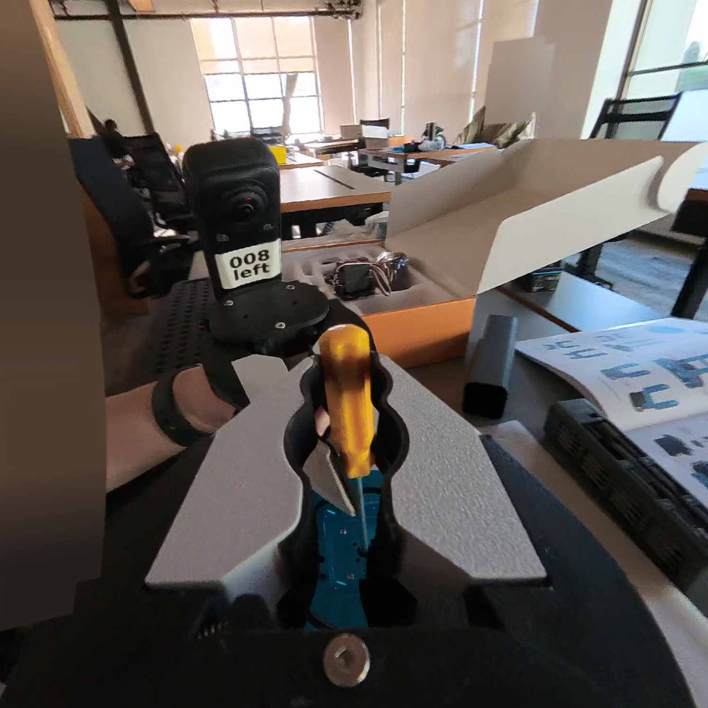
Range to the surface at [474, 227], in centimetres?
68.0
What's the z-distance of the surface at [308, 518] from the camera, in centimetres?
7.3
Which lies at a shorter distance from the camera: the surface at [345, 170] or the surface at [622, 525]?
surface at [622, 525]
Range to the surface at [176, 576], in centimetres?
6.1
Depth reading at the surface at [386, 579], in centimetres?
17.8
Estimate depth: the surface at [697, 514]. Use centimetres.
25.1
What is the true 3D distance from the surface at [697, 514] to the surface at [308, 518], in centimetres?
31.0
